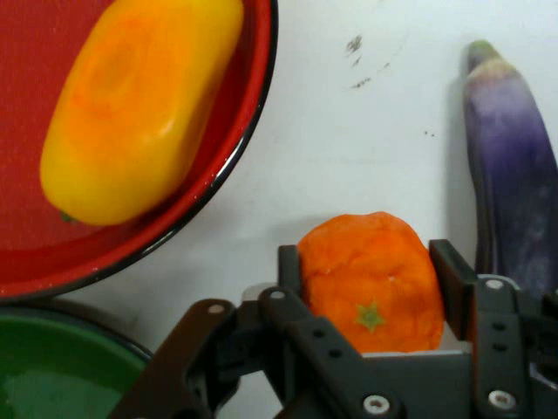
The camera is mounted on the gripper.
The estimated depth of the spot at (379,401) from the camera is 0.09 meters.
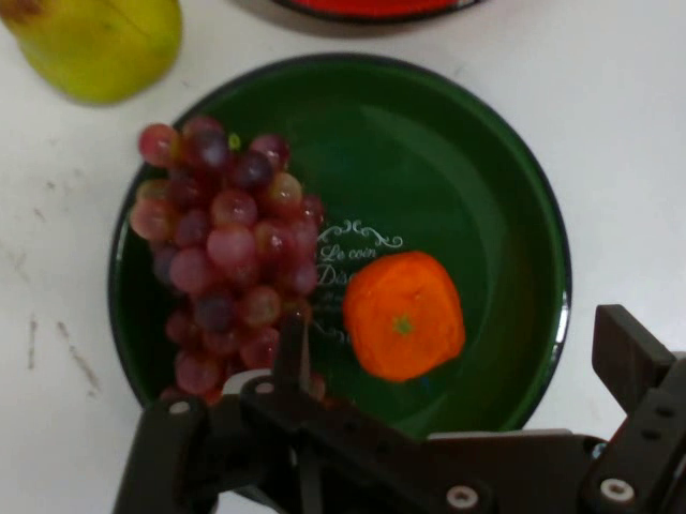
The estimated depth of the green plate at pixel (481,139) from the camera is 0.32 meters.
